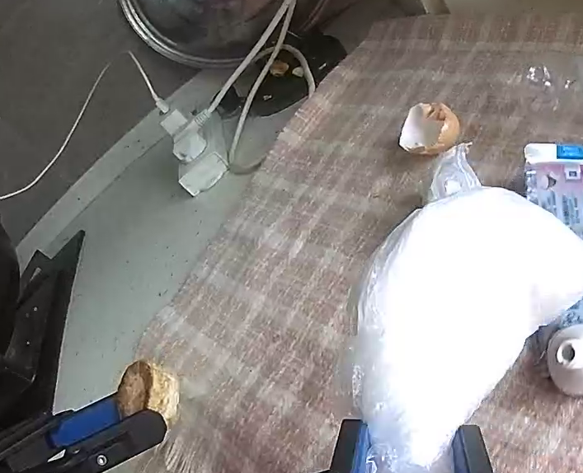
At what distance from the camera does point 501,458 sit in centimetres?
19.2

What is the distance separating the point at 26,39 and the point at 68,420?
598mm

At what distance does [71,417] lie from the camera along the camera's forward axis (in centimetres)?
25.1

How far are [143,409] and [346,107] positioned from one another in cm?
32.6

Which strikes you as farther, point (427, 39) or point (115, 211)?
point (115, 211)

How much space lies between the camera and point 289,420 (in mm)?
283

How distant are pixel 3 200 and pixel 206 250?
0.529 metres

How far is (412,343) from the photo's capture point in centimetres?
10.4

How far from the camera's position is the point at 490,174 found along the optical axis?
0.305m

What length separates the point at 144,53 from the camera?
67.9cm

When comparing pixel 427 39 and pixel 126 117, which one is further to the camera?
pixel 126 117

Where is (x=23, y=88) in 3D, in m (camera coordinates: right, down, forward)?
(-0.412, -0.228, 0.668)

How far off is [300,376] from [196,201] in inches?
11.86

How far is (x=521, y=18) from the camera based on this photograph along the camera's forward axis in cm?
38.7

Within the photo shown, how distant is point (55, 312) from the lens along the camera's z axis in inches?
24.34

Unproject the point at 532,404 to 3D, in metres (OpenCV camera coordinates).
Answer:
(0.106, 0.075, 0.200)

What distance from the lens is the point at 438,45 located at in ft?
1.430

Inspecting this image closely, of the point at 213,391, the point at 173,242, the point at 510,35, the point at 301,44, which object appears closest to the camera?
the point at 213,391

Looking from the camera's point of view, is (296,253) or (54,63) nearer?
(296,253)

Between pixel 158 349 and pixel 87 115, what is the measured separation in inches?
18.39

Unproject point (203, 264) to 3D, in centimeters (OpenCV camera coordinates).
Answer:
(-7.8, 2.3, 44.4)

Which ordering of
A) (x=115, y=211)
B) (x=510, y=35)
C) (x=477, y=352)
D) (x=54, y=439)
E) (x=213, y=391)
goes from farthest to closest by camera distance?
1. (x=115, y=211)
2. (x=510, y=35)
3. (x=213, y=391)
4. (x=54, y=439)
5. (x=477, y=352)

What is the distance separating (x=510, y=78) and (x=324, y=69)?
9.44 inches
